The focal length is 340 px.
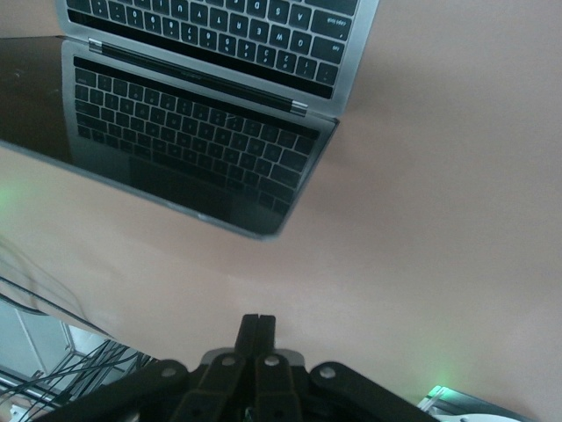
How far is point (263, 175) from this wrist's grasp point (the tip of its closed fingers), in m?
0.114

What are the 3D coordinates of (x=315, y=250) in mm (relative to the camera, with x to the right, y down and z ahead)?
(39, 46, 412)

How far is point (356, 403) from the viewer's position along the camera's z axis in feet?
0.310

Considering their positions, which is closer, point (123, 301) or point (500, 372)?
point (500, 372)

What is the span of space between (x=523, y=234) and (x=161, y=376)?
1.163ft

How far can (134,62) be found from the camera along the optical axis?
13.22 inches

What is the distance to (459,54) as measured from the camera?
0.871 ft

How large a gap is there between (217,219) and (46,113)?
0.516 ft

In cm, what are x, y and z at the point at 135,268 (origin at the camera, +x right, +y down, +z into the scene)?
(-23.3, 8.9, 53.5)

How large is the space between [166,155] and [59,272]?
20.22 inches

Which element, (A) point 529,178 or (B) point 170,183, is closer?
(B) point 170,183

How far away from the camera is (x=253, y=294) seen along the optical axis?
48.9 centimetres

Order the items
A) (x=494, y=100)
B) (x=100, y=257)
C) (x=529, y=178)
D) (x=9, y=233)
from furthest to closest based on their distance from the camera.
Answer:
(x=9, y=233) → (x=100, y=257) → (x=529, y=178) → (x=494, y=100)

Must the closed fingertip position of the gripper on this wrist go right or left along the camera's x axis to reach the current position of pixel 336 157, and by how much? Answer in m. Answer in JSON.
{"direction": "right", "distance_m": 0.064}

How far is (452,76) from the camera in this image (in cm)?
27.5

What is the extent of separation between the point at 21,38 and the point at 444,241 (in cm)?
49.1

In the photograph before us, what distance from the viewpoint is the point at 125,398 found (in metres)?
0.096

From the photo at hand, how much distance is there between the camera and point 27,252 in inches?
23.76

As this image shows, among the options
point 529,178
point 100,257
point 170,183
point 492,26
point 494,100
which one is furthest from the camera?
point 100,257

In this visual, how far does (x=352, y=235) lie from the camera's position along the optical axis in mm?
385

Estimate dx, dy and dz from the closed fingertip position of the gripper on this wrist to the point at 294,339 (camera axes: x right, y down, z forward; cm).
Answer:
(2.8, 13.5, 35.5)

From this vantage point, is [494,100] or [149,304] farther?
[149,304]

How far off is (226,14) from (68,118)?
0.504 ft

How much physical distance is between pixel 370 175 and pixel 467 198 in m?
0.095

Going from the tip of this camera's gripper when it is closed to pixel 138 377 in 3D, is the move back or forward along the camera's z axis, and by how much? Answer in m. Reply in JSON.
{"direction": "back", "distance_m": 0.058}

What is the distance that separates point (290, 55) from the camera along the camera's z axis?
29.3 centimetres

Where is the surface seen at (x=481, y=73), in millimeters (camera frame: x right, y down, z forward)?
(158, -111, 268)
